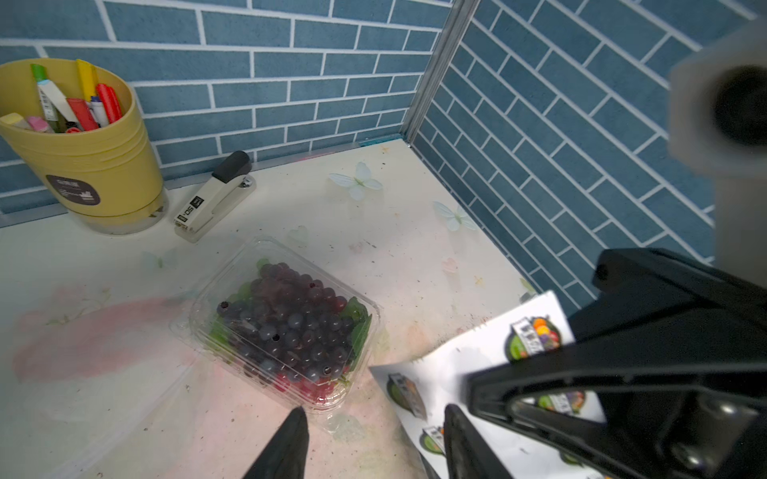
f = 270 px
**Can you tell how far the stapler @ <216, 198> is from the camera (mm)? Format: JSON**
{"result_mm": 398}

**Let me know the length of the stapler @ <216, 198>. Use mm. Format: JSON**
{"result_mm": 147}

